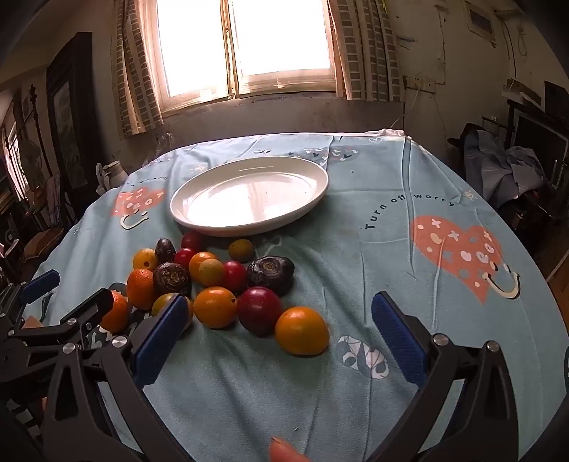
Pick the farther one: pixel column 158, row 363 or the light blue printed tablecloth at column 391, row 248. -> the light blue printed tablecloth at column 391, row 248
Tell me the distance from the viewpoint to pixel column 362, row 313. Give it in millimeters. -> 168 mm
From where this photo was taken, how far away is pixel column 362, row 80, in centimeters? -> 72.3 cm
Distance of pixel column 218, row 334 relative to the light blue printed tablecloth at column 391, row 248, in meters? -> 0.198 m
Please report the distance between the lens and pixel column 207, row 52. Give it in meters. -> 0.853 m
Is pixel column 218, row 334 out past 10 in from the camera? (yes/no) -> no
